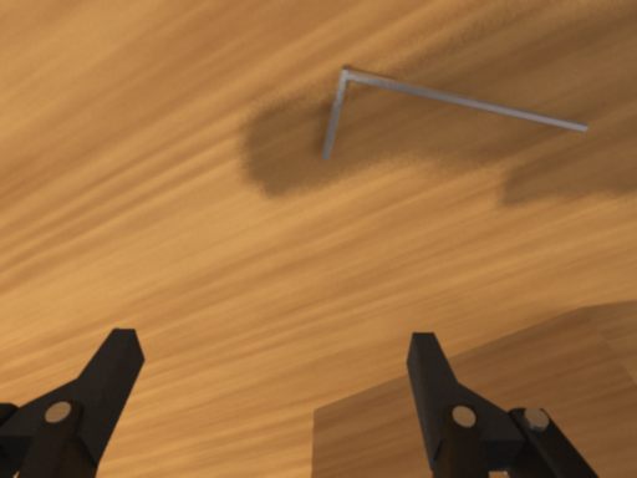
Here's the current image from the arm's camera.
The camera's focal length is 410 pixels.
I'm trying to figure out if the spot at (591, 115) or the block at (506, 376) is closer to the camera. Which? The spot at (591, 115)
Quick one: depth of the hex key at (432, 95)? 12.9 cm
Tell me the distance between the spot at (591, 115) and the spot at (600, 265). 6.8 cm
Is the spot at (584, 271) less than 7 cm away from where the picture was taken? No
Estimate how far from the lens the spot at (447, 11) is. 11.8 cm
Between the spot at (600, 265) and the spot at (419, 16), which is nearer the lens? The spot at (419, 16)
